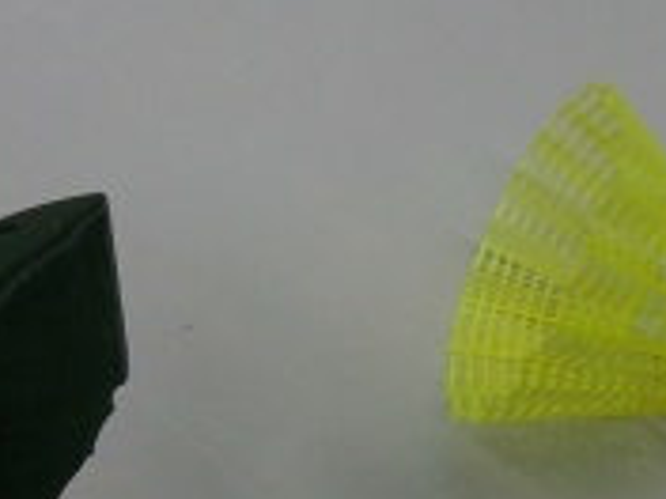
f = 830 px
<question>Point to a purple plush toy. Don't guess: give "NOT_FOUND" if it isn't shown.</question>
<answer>NOT_FOUND</answer>
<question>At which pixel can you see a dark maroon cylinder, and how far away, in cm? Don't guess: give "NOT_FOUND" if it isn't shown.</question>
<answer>NOT_FOUND</answer>
